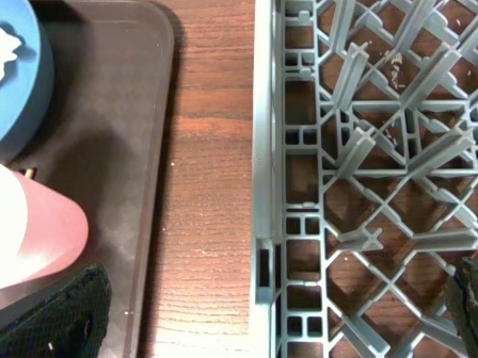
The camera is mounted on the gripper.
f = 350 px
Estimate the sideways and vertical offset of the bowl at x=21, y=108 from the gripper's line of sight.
Left 0.183 m and up 0.005 m

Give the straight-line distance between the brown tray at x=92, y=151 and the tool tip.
Approximately 0.244 m

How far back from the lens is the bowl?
Approximately 0.249 m

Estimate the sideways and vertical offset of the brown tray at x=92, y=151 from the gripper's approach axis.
Left 0.150 m and down 0.037 m

